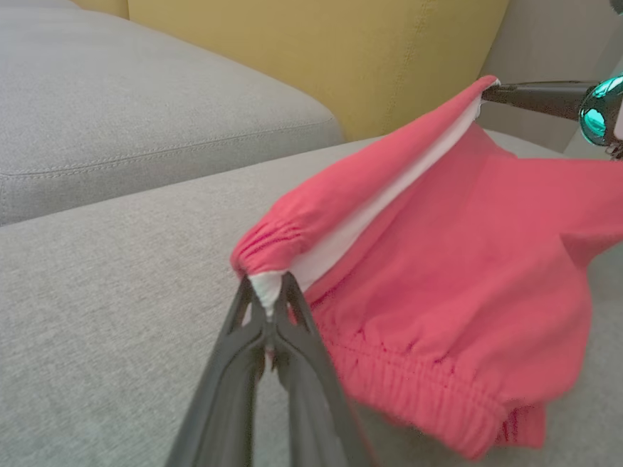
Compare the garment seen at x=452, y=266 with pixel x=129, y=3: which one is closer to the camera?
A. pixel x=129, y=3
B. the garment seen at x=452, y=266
B.
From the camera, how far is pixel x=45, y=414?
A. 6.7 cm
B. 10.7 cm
B.
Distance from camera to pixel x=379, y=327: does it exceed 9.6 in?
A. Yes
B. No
B.
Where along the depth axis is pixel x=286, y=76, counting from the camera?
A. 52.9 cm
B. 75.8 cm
B.
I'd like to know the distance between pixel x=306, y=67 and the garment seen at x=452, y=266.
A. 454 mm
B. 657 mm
B.
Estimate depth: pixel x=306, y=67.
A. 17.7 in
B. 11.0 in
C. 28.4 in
C.
